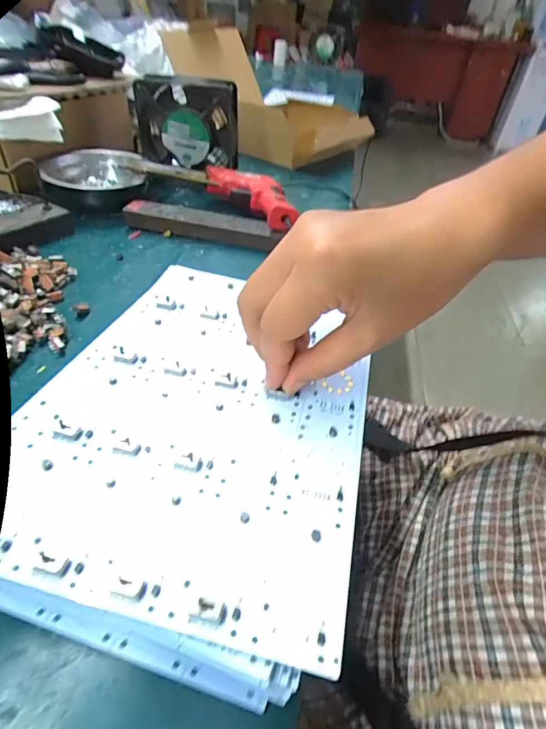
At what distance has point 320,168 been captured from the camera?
2.291ft

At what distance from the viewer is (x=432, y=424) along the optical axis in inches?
15.89

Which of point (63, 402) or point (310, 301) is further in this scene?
point (63, 402)

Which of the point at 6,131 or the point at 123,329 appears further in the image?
the point at 6,131

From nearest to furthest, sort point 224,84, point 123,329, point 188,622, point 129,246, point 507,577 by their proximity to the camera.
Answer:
point 188,622, point 507,577, point 123,329, point 129,246, point 224,84

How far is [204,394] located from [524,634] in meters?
0.199

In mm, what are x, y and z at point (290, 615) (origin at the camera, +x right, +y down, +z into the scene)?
(7, 94, 159)

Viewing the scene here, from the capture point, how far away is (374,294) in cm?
19.2

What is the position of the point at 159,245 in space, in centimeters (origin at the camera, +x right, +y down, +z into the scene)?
(-11.9, -12.4, 44.2)

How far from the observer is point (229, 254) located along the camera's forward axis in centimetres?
43.6

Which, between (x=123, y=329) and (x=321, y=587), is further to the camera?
(x=123, y=329)

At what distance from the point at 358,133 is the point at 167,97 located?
12.64 inches

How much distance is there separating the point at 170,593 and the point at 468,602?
16.4 cm

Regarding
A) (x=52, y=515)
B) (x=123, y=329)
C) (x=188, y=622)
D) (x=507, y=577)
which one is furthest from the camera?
(x=123, y=329)

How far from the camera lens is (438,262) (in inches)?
7.85

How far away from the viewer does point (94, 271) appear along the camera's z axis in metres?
0.393

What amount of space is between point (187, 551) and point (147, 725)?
2.52 inches

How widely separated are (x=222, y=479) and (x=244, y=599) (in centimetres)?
5.4

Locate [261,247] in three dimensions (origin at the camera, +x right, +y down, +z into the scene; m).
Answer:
(-0.012, -0.121, 0.439)

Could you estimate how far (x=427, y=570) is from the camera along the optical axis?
10.70 inches

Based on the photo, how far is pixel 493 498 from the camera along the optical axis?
26.3 centimetres

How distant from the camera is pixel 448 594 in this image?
24.0 cm

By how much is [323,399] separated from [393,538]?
0.482 ft
